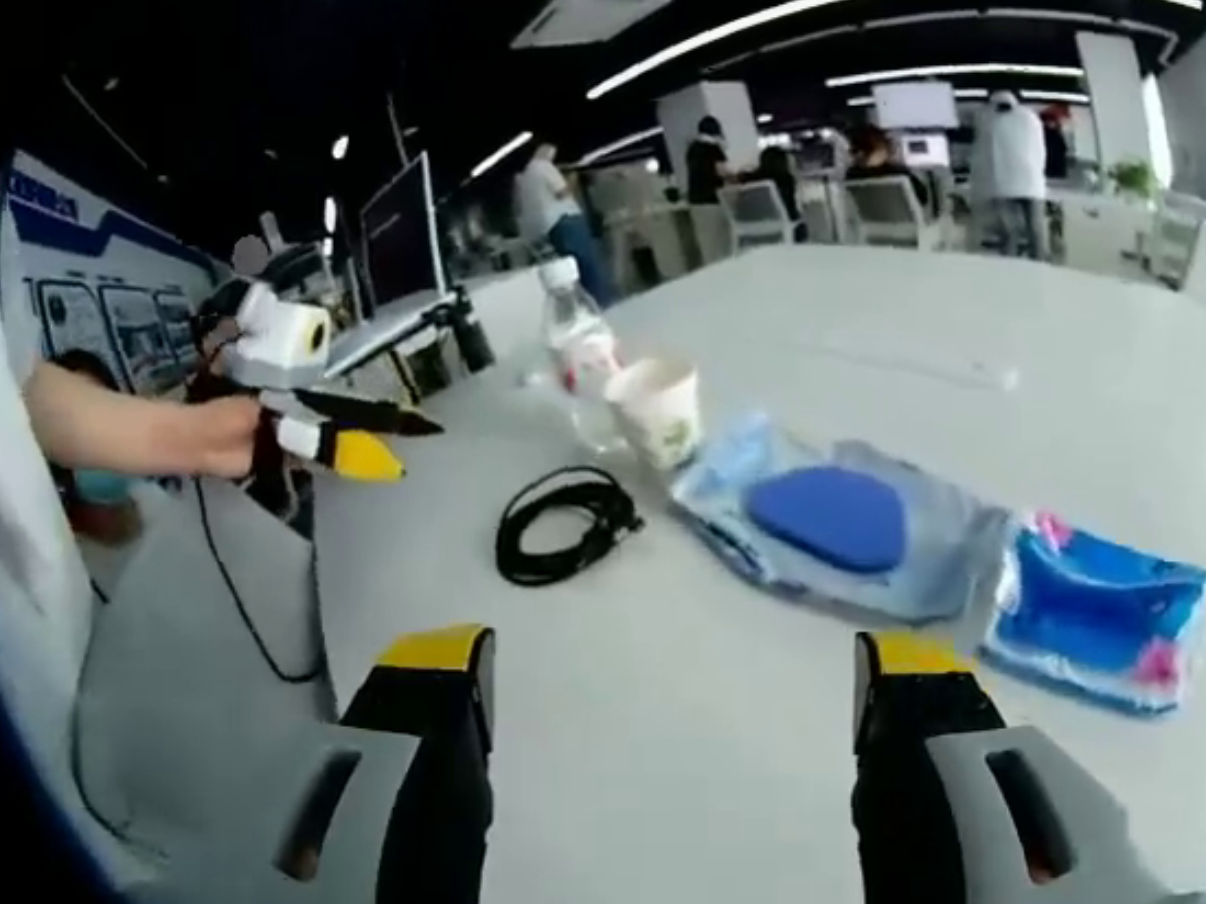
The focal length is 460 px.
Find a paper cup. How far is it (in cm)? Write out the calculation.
Pixel: (661, 404)
Endpoints: (614, 417), (697, 410)
Span in pixels = √((697 - 614)² + (417 - 410)²) = 83 px
True span ≈ 6.0 cm
Depth = focal length · true span / span in pixels = 460 · 6.0 / 83 = 33.3 cm
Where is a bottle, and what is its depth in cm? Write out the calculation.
Pixel: (582, 345)
Endpoints: (551, 364), (614, 346)
Span in pixels = √((614 - 551)² + (364 - 346)²) = 66 px
True span ≈ 5.5 cm
Depth = focal length · true span / span in pixels = 460 · 5.5 / 66 = 38.3 cm
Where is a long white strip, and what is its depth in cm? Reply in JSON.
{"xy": [518, 141], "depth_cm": 427.2}
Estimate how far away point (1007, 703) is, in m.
0.14
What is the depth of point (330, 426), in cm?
23.9
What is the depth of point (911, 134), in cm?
250.1
